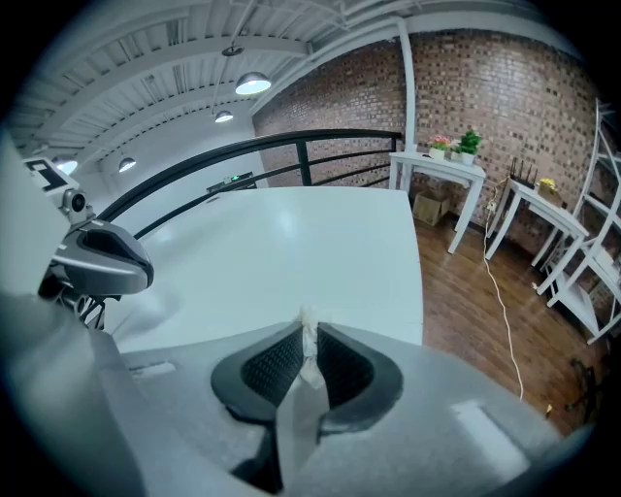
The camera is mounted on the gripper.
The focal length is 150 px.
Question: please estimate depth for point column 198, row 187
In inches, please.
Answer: 161.5 in

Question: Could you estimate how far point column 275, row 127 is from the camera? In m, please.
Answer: 3.411 m

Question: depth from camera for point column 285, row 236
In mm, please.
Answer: 232 mm

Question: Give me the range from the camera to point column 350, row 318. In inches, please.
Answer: 4.6 in

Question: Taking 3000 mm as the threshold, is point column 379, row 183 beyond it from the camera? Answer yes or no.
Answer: no

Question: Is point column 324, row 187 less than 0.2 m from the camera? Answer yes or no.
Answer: no

